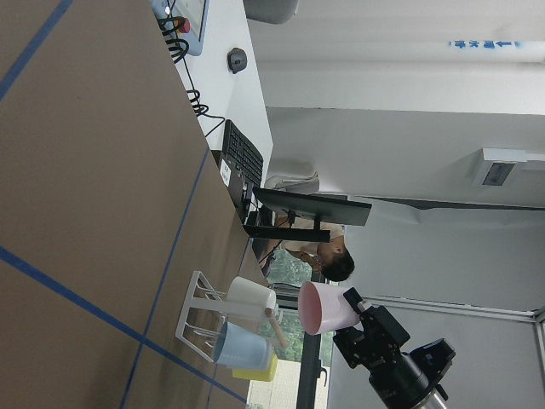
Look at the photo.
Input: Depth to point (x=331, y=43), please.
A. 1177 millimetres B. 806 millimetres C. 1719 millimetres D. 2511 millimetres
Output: D
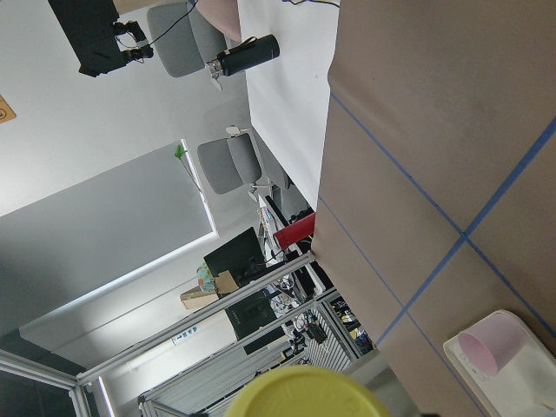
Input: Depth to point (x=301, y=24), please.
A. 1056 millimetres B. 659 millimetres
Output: A
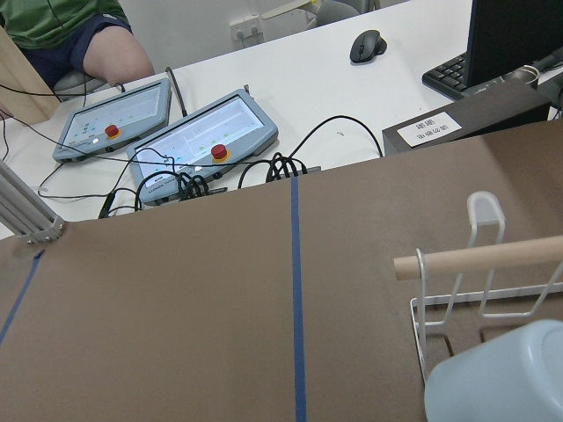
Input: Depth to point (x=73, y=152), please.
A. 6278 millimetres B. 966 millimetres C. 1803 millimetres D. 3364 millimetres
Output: B
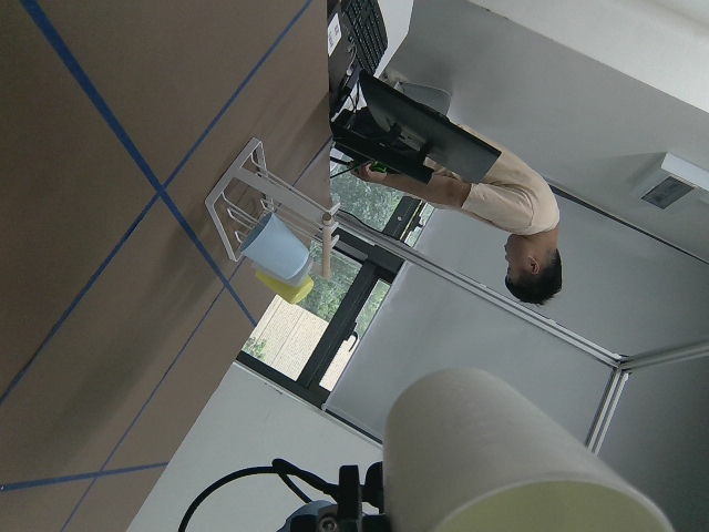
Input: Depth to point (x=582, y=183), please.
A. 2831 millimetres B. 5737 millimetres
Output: A
